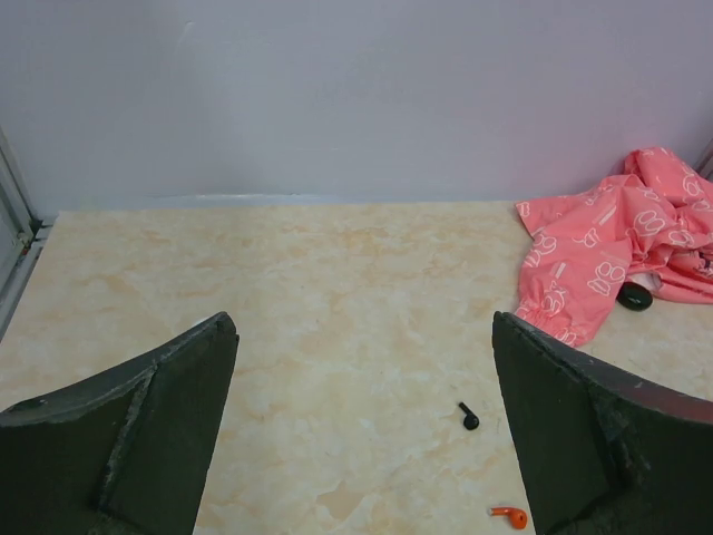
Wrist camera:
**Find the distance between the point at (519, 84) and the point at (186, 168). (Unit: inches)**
20.7

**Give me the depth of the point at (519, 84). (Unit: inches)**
26.3

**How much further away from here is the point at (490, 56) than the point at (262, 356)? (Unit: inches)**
5.5

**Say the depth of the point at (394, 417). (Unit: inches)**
17.8

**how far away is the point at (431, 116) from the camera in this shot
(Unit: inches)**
26.6

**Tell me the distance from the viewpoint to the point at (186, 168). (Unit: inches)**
25.6

